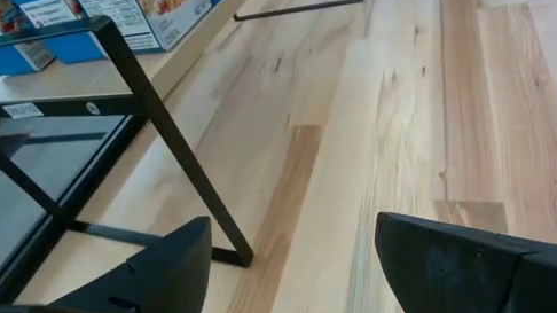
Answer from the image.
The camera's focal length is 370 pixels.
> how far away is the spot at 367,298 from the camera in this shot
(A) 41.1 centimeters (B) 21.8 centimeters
(B)
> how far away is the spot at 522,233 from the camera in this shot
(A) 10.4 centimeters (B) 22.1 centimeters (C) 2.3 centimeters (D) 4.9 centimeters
(B)
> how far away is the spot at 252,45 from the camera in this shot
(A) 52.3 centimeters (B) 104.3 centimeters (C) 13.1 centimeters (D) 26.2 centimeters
(A)
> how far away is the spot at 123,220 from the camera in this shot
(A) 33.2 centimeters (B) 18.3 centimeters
(A)
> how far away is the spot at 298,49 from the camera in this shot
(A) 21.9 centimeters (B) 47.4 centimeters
(B)
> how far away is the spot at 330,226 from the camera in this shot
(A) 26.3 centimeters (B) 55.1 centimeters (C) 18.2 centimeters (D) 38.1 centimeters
(A)
